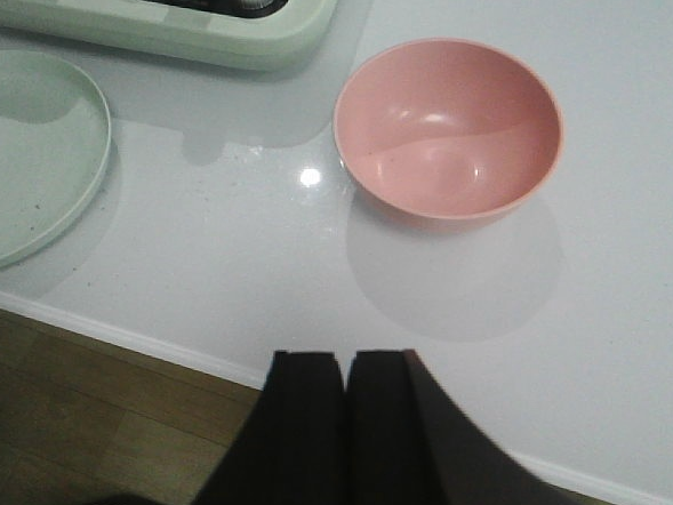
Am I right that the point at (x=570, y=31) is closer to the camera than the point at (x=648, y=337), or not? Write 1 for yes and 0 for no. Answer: 0
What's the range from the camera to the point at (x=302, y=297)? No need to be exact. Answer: 35 centimetres
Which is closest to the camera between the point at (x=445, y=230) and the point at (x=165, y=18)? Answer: The point at (x=445, y=230)
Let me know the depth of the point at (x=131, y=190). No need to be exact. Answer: 39 centimetres
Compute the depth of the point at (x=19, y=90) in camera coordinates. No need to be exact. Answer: 42 centimetres
